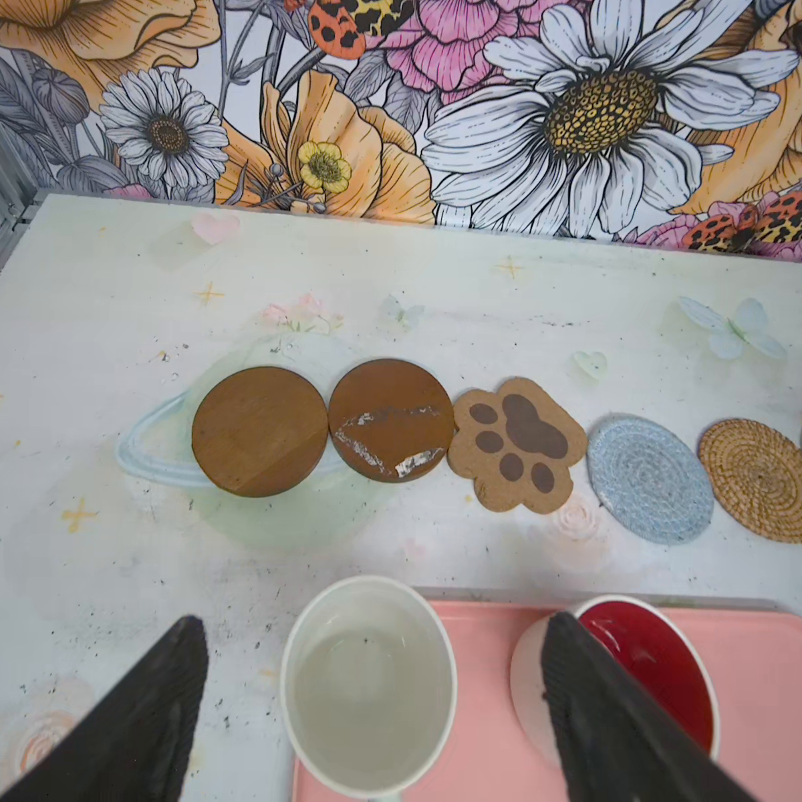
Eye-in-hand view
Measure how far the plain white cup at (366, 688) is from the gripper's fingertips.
235 millimetres
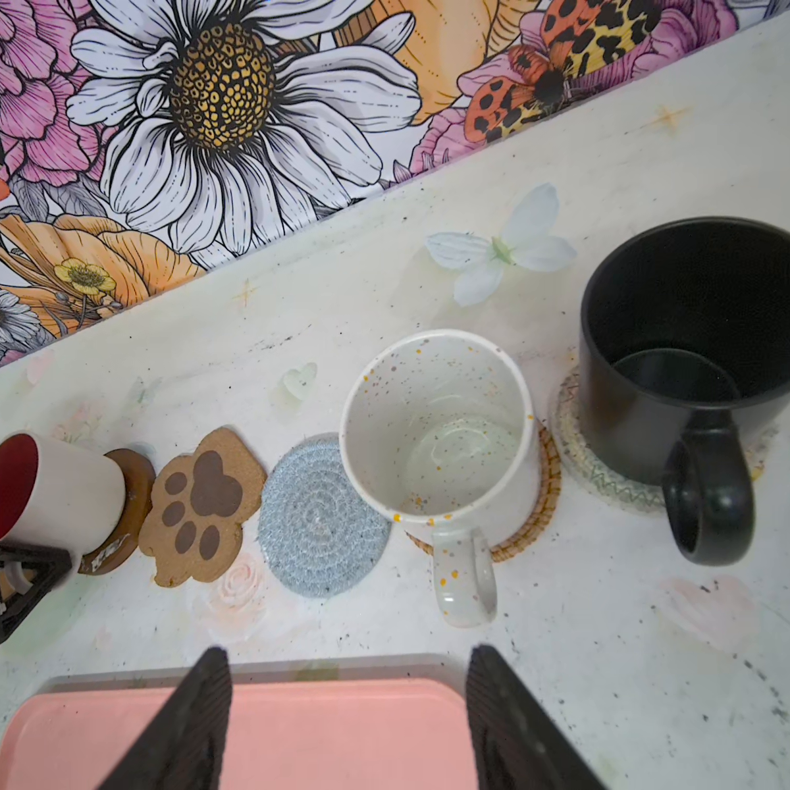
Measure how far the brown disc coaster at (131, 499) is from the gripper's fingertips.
356 millimetres
